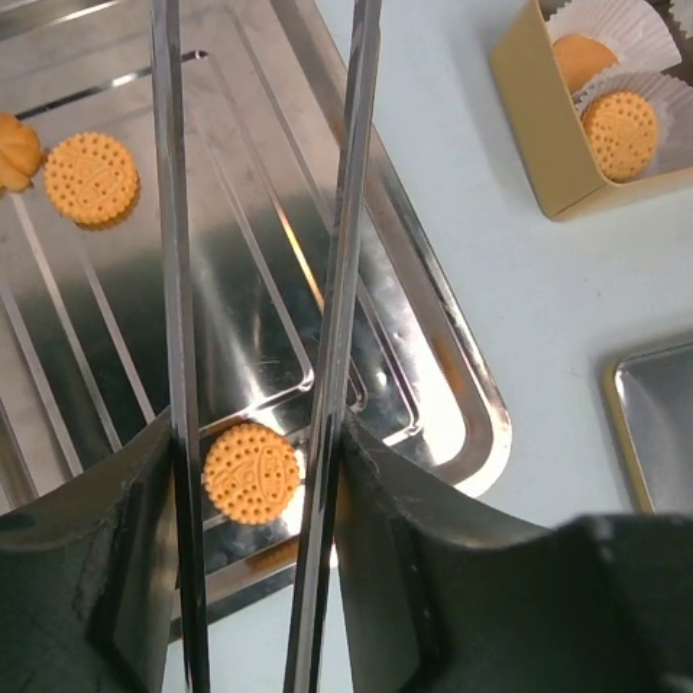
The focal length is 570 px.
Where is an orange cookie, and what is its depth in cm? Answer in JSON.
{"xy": [251, 468], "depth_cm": 28.0}
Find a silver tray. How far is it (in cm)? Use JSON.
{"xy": [38, 310], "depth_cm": 29.4}
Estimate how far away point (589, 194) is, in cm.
28.6
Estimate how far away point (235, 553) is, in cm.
28.8
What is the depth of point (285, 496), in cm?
28.0
